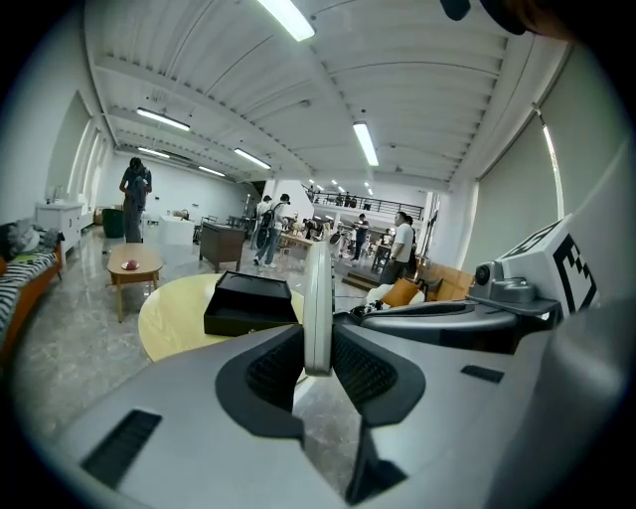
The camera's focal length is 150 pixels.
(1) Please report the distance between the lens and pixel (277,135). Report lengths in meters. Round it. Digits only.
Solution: 2.8
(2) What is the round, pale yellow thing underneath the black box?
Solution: It is a round table.
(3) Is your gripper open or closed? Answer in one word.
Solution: Closed
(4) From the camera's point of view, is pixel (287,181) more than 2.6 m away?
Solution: yep
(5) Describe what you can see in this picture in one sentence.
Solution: A gripper holds a slim white object near a round yellow table with a black box on it, in a large bright room where several people are standing among furniture.
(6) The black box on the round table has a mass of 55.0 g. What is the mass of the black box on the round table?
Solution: 55.0 g
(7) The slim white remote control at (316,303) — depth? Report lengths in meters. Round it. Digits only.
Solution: 0.1
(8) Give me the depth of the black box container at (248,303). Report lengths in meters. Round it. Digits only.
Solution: 0.5
